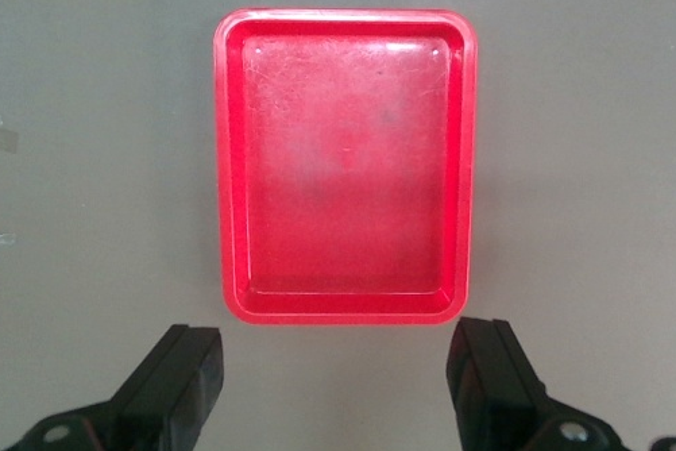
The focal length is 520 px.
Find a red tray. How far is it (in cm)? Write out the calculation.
Pixel: (347, 104)
Edge pixels: (345, 10), (345, 323)
Size in the image = 323 - 10 = 313 px
True size: about 33.2 cm
Distance from the camera = focal length * true size / size in the image = 520 * 33.2 / 313 = 55.2 cm
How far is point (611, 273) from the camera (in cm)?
59.8
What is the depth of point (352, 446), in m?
0.628
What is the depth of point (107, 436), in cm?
13.8
